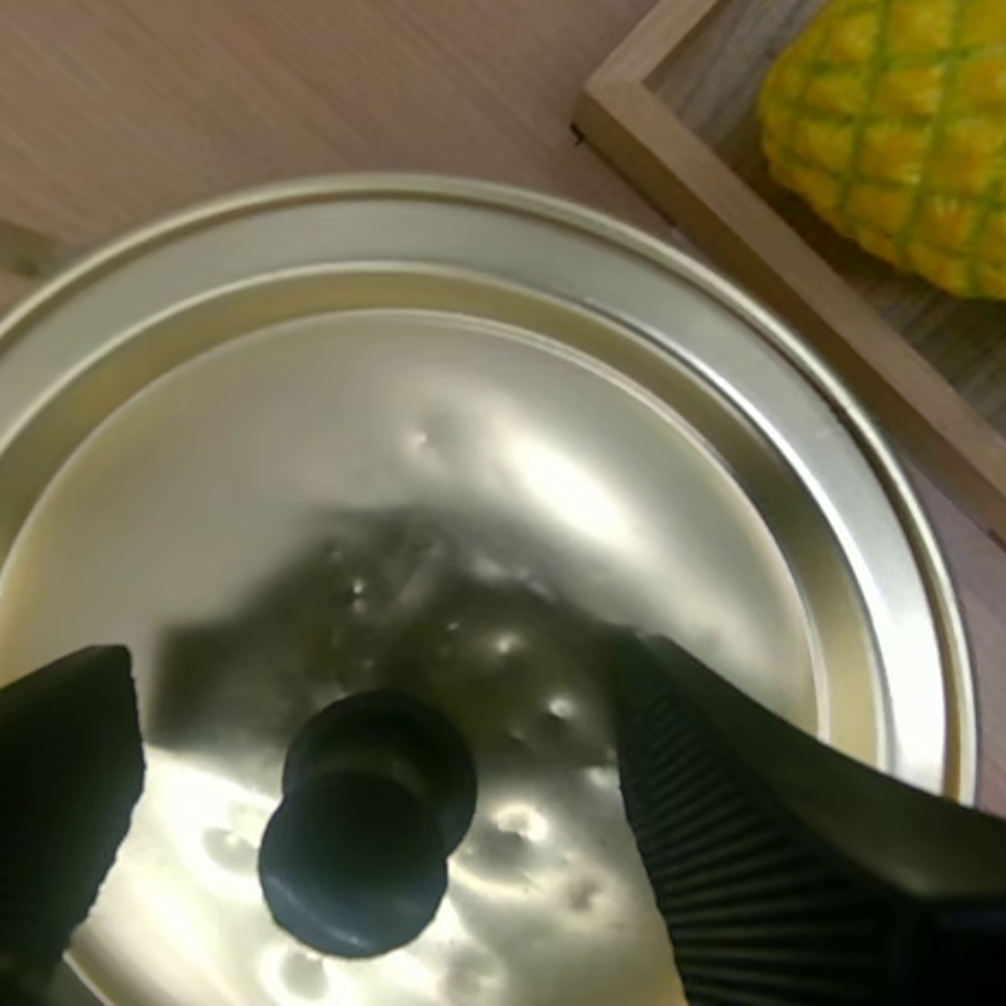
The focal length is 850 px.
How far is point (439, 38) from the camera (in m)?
0.18
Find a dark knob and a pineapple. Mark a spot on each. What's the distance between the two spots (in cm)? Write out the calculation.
Dark knob: pixel (367, 825), depth ≈ 9.6 cm
Pineapple: pixel (959, 112), depth ≈ 12.5 cm
Gap across the image ≈ 12.6 cm
Depth gap = 12.5 - 9.6 = 2.9 cm
Straight-line distance = √(gap across the image² + depth gap²) = √(12.6² + 2.9²) = 12.9 cm
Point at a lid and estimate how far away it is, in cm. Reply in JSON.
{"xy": [324, 439], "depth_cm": 12.5}
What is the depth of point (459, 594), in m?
0.12
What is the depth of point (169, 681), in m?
0.13
